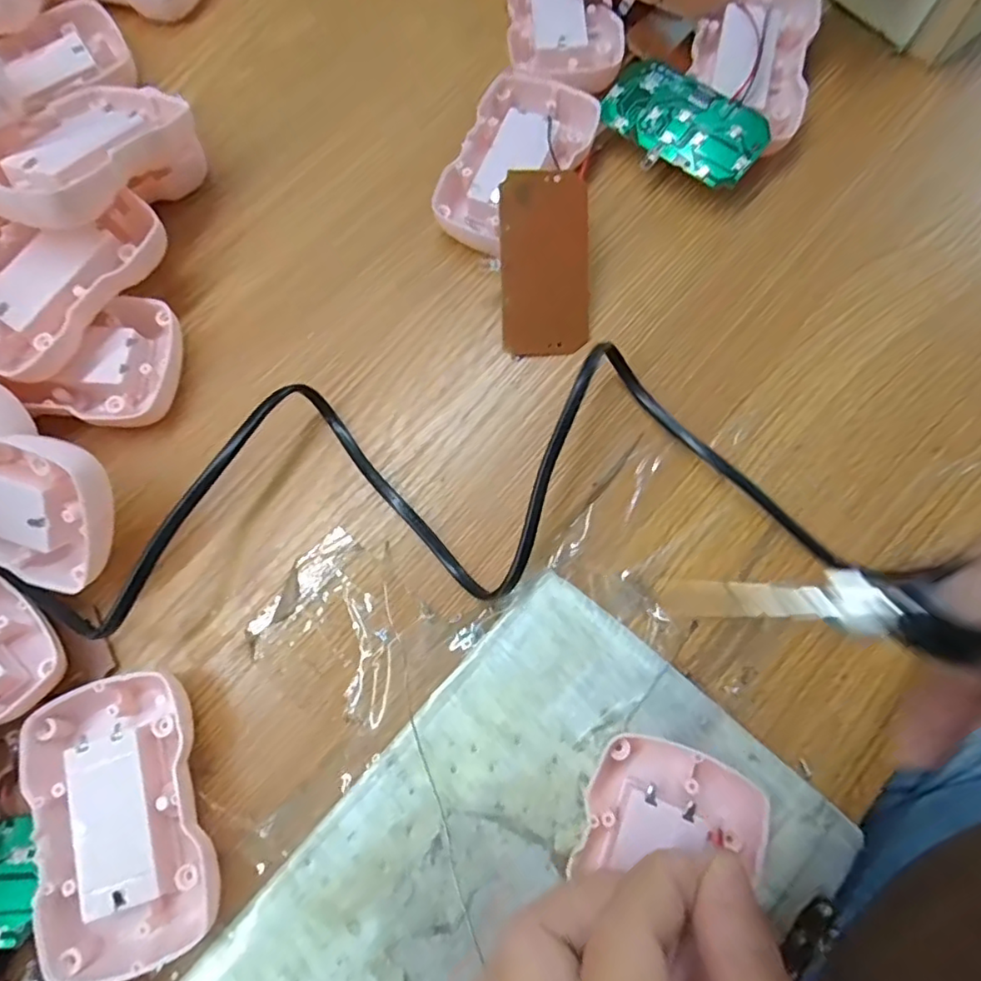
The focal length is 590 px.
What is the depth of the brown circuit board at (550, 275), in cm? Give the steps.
Opposite edges: (542, 169), (546, 356)
True span ~ 7.9 cm
Span in the image = sqrt((546 - 542)**2 + (356 - 169)**2) = 187 px
Distance = focal length * true span / span in the image = 590 * 7.9 / 187 = 24.9 cm
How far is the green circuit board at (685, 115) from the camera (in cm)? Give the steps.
Opposite edges: (610, 89), (755, 162)
True span ~ 7.3 cm
Span in the image = sqrt((755 - 610)**2 + (162 - 89)**2) = 162 px
Distance = focal length * true span / span in the image = 590 * 7.3 / 162 = 26.6 cm
